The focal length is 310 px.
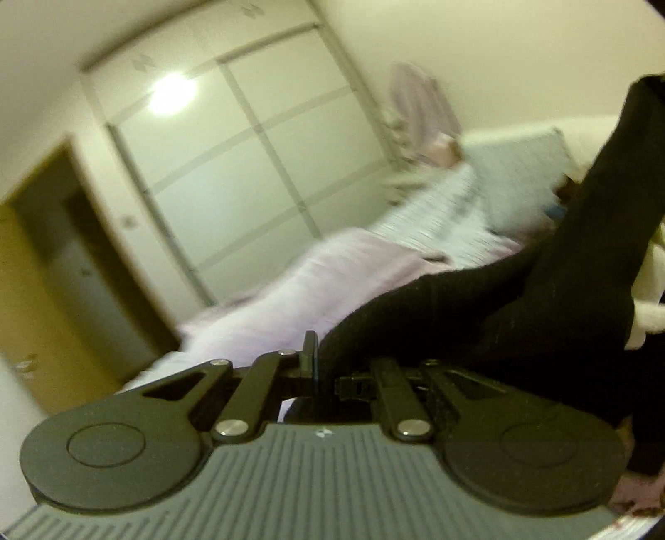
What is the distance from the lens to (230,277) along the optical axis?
6.787 feet

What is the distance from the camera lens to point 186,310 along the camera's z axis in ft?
6.669

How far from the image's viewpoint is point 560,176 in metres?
0.662

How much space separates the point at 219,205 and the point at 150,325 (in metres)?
1.451

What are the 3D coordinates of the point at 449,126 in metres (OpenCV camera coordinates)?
(0.736, -0.811, 1.575)

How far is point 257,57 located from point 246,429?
2.413m

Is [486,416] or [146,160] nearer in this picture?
[486,416]

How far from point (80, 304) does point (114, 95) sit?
6.381ft

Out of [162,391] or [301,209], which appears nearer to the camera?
[162,391]

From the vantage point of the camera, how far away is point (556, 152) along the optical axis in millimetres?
669

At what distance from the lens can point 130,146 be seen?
175.9cm

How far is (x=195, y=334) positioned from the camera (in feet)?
2.201

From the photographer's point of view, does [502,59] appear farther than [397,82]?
No

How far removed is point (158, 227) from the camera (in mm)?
1899

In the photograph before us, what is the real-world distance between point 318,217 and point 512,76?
153.5 centimetres

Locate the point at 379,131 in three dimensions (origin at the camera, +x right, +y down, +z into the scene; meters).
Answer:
(0.415, -1.006, 2.152)

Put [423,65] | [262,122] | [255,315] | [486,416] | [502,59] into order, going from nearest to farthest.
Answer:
[486,416] → [255,315] → [502,59] → [423,65] → [262,122]

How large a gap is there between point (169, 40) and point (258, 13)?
2.361ft

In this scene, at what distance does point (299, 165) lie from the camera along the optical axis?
6.745ft

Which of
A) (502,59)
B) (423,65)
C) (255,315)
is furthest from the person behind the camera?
(423,65)

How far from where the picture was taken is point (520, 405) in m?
0.061

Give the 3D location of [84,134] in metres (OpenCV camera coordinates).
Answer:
(-1.801, -0.976, 1.644)

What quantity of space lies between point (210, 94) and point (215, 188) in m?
0.698
